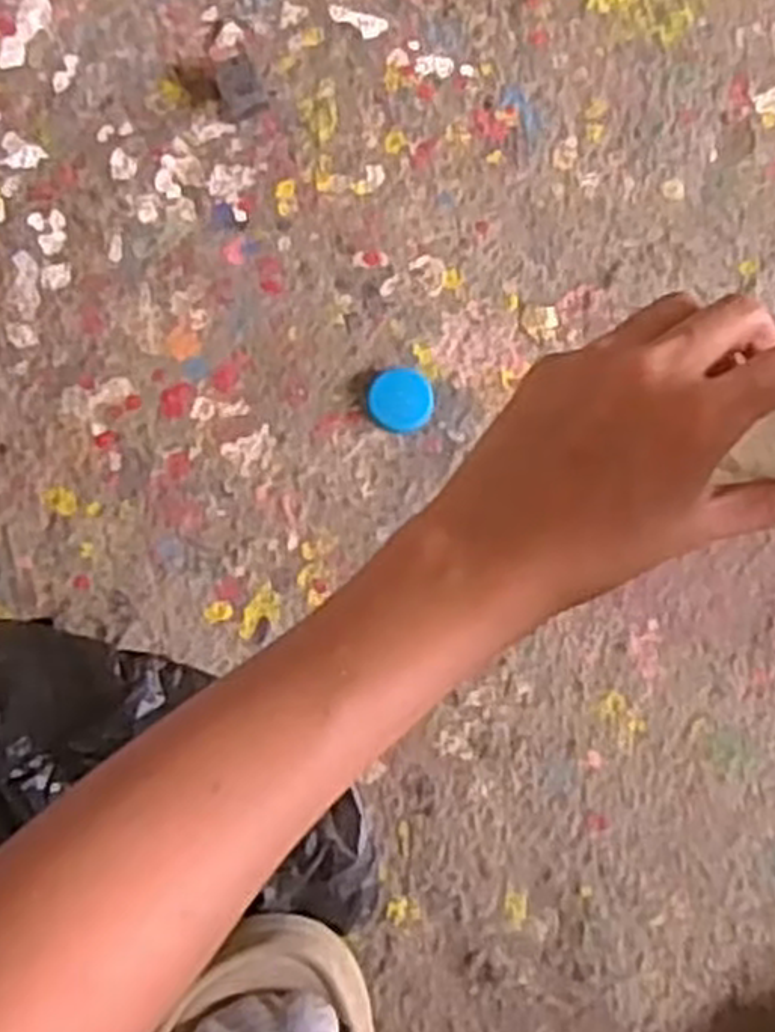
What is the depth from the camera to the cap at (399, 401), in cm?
55.4
